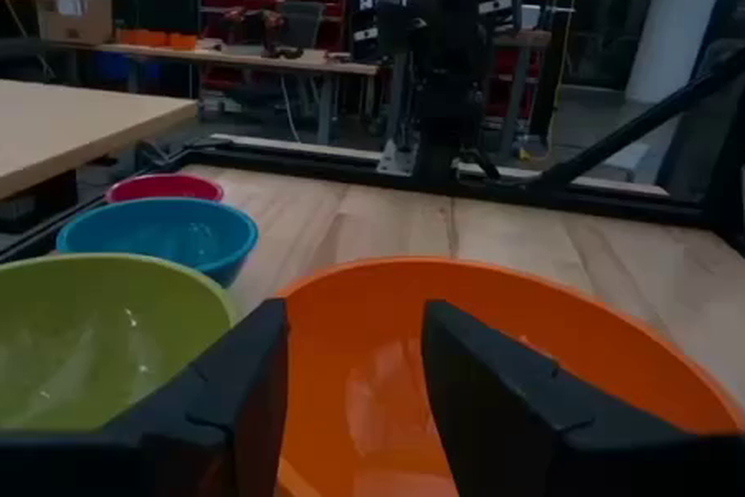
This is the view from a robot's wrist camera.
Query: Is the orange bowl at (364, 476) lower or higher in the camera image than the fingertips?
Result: lower
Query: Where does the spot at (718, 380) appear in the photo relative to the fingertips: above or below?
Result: below
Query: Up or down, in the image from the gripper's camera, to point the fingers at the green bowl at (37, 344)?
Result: down
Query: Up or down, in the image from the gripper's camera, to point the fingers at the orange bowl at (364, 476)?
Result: down
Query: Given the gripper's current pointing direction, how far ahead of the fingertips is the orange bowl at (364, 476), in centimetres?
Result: 13.4
